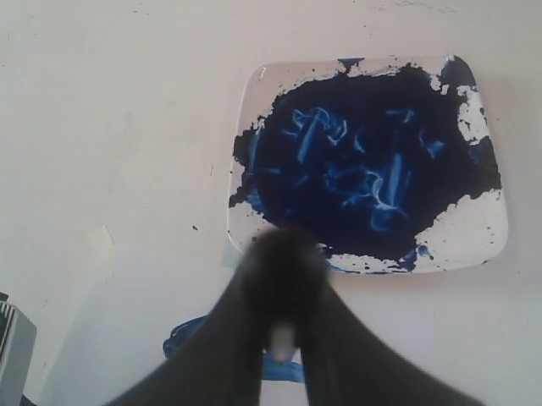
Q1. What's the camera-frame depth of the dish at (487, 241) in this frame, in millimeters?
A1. The depth is 340 mm.

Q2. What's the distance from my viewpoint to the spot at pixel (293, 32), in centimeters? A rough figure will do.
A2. Close to 53 cm.

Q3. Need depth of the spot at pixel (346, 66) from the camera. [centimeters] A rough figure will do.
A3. Roughly 47 cm.

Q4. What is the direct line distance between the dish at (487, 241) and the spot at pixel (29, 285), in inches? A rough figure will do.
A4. Around 16 in.

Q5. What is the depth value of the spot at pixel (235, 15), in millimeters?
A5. About 560 mm.

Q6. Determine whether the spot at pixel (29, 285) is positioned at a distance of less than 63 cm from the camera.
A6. Yes

